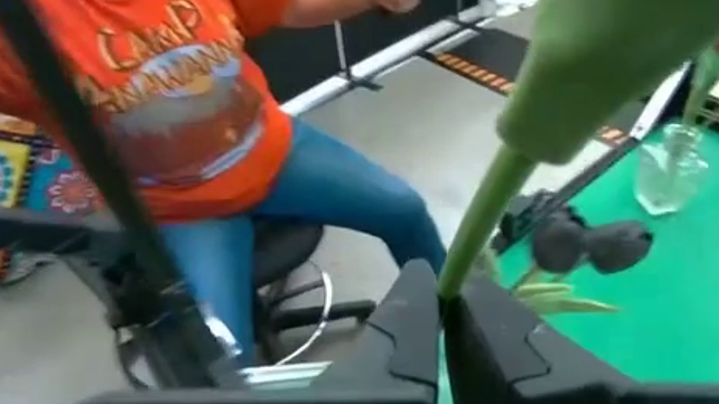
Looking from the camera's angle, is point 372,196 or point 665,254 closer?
point 665,254

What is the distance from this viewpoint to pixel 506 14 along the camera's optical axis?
3018mm

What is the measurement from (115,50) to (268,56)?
1650 mm

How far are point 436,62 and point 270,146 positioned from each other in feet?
6.40

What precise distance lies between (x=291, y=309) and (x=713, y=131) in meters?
1.21

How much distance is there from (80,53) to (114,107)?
8.8 cm

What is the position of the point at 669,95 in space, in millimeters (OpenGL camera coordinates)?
(507, 174, -791)

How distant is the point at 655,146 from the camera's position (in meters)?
0.67

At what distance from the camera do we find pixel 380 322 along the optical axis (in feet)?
0.25

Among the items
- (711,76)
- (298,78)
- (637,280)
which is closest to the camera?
(711,76)

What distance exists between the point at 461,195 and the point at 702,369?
142.6 centimetres

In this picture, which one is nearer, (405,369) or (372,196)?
(405,369)

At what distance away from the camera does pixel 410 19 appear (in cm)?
278.2

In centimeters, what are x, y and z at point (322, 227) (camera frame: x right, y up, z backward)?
(-8.6, -6.2, -122.1)

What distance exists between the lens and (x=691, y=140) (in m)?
0.64

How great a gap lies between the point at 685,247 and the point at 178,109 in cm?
78.6

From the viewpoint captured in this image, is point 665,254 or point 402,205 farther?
point 402,205

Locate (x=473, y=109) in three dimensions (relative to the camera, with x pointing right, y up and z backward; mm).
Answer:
(541, 436, -2344)

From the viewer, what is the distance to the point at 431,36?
9.423 feet

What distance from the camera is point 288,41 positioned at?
235.9 cm

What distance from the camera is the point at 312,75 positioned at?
8.352 ft

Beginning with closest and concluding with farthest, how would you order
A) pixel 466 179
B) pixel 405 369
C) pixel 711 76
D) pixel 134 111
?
pixel 405 369
pixel 711 76
pixel 134 111
pixel 466 179

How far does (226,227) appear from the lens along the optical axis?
1.01 m
